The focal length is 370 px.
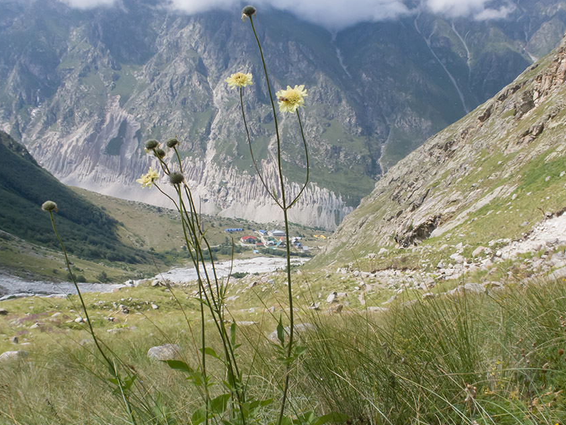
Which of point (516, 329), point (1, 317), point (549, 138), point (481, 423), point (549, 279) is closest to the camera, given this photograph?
point (481, 423)

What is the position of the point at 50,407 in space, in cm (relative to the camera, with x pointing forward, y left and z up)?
(293, 186, -158)

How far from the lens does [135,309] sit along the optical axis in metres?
18.3

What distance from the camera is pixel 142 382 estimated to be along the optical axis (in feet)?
8.51

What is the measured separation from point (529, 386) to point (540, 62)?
85514mm

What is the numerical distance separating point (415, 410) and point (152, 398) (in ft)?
5.61

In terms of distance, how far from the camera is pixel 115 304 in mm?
19576

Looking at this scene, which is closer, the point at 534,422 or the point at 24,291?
the point at 534,422

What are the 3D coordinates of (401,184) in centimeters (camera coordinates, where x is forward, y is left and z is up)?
(7281, -2400, 534)

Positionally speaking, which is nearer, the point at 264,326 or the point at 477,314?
the point at 477,314

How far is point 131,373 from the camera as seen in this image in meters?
2.48

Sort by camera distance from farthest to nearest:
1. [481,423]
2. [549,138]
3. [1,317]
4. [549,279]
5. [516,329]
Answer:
[549,138] > [1,317] > [549,279] > [516,329] > [481,423]

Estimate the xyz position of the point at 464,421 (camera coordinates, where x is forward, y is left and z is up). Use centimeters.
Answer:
(171, -90, -104)

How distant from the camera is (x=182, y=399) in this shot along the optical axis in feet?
8.20

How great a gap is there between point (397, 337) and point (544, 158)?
29593 mm

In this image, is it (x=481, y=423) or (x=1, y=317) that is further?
(x=1, y=317)

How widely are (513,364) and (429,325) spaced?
1.93 feet

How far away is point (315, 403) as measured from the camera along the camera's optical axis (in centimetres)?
233

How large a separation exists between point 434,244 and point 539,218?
6350 mm

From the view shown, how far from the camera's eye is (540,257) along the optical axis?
11.2 metres

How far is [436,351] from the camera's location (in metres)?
2.37

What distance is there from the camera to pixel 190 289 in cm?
2948

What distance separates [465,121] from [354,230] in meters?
29.6
